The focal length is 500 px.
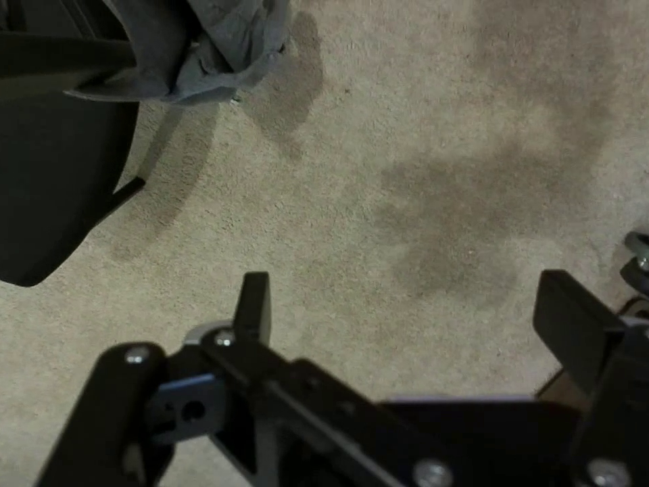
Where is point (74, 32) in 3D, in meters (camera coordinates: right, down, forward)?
(-0.315, -0.265, 0.619)

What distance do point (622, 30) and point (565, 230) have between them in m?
0.448

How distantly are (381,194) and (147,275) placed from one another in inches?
26.44

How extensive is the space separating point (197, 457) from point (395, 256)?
107.6cm

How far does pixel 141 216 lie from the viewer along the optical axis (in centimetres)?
125.5

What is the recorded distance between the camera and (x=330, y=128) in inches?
44.51

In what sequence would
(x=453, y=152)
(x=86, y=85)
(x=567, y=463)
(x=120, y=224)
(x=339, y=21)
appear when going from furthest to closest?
1. (x=120, y=224)
2. (x=453, y=152)
3. (x=339, y=21)
4. (x=86, y=85)
5. (x=567, y=463)

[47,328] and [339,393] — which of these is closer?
[339,393]

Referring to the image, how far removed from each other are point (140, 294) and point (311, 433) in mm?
1397

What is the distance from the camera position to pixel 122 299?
1.388 meters

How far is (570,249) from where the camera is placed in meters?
1.246

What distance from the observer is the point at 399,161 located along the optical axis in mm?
1161

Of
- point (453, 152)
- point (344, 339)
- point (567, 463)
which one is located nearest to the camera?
point (567, 463)

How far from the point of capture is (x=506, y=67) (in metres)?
1.057

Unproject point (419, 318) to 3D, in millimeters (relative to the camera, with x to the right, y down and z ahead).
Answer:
(261, 206, 1374)

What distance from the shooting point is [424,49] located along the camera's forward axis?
1.044 metres

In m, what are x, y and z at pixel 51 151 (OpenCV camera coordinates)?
(-0.356, -0.119, 0.640)

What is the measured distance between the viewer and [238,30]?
0.569m

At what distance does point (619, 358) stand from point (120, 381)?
0.103 metres

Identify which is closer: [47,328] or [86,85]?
[86,85]

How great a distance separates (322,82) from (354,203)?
299 millimetres

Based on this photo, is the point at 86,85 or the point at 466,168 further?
the point at 466,168

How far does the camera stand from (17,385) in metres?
1.571
